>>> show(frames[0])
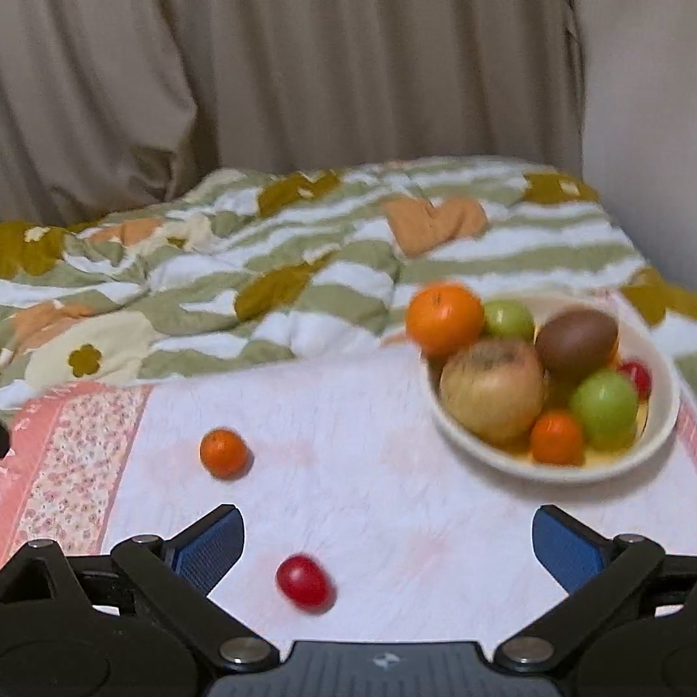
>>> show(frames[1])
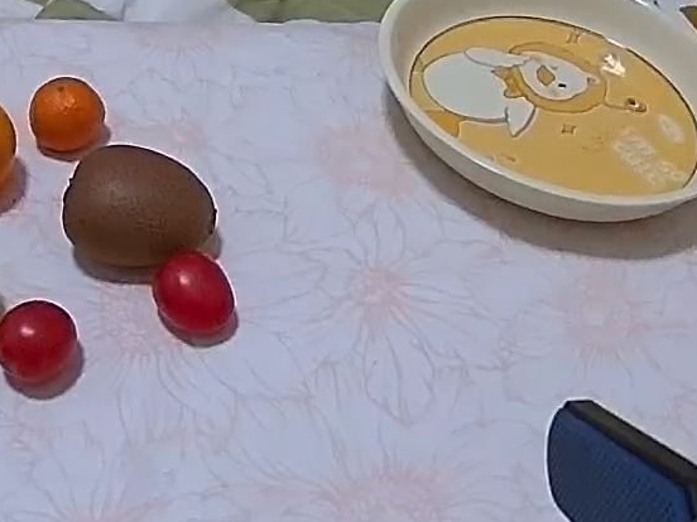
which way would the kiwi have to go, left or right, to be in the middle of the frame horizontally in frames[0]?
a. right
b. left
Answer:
b.
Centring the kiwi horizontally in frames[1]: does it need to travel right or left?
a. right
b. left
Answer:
a.
